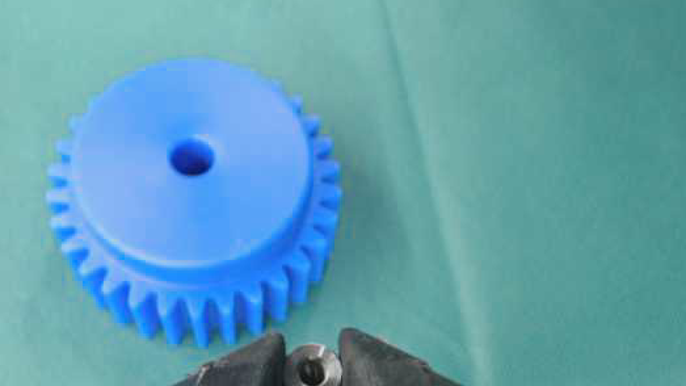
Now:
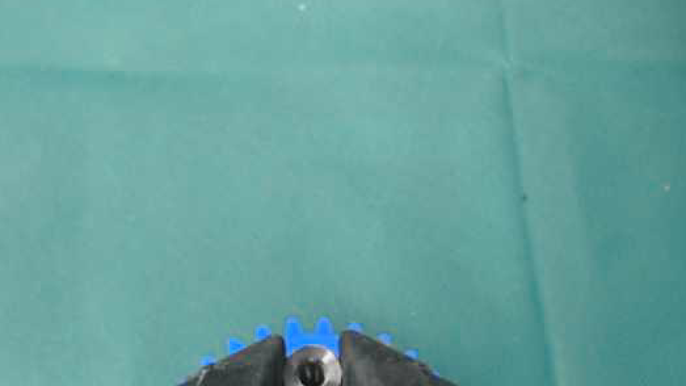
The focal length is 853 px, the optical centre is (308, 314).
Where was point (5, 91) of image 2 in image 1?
out of view
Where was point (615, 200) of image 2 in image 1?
out of view
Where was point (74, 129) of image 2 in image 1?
out of view
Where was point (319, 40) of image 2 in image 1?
out of view
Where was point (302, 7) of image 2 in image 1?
out of view
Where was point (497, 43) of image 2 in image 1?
out of view
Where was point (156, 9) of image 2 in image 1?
out of view
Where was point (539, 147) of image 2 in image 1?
out of view
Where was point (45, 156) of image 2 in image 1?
out of view
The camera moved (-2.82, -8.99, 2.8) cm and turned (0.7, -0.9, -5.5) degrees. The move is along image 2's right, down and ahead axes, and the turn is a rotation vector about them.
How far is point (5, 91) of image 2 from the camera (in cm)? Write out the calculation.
Match in image 1: out of view, so can't triangulate
Depth by eye ≈ 28.7 cm
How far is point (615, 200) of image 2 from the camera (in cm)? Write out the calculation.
Match in image 1: out of view, so can't triangulate
Depth by eye ≈ 28.8 cm
